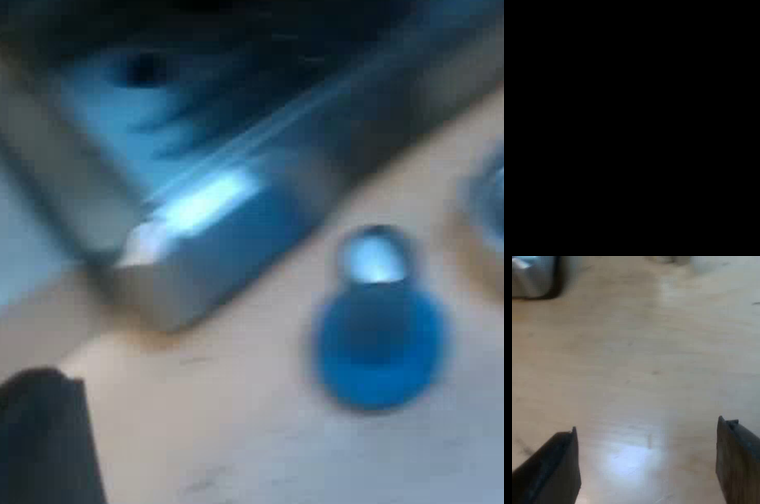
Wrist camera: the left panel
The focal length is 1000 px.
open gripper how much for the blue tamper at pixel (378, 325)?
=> That'd be about 45 mm.
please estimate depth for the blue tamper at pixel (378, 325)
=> It's 315 mm away.
